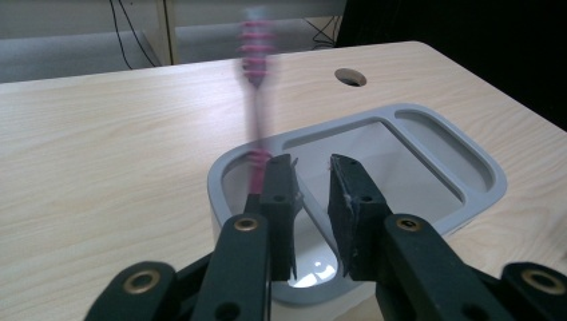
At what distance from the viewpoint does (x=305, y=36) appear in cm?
202.5

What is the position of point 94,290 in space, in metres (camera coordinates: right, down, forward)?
(-0.122, 0.084, 0.186)

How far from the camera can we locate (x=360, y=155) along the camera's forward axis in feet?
0.663

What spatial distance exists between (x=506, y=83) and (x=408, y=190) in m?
0.873

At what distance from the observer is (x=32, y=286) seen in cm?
18.2

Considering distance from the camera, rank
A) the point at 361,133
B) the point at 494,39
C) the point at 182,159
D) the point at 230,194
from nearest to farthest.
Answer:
the point at 230,194 → the point at 361,133 → the point at 182,159 → the point at 494,39

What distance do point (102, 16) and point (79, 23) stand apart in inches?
3.41

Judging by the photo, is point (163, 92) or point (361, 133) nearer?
point (361, 133)

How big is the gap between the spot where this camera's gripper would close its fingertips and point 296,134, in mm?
41

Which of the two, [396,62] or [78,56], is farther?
[78,56]

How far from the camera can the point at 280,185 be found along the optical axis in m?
0.087

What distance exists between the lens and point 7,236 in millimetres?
201

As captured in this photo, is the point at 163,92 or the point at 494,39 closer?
the point at 163,92

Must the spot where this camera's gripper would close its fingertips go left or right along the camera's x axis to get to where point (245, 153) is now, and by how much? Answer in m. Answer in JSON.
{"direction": "left", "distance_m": 0.027}

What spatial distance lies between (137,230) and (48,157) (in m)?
0.114

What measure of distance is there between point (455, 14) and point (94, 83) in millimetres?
1063

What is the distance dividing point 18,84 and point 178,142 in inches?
7.44

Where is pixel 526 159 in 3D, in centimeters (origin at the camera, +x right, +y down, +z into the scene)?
(30.4, -0.1, 36.1)

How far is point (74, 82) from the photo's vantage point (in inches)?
12.73

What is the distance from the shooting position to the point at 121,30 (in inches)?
47.95

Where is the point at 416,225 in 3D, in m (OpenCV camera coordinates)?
(0.033, 0.016, 0.072)

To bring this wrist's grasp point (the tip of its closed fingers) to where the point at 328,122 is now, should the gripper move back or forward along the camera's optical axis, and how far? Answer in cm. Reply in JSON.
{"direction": "forward", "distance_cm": 4.7}

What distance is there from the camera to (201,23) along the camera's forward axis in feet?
4.581

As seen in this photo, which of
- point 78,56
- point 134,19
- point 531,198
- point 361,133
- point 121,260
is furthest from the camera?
point 78,56

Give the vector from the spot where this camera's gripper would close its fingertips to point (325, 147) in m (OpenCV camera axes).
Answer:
(0.015, -0.015, 0.057)

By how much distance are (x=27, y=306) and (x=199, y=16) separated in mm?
1443

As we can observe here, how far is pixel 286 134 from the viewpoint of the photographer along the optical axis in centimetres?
14.7
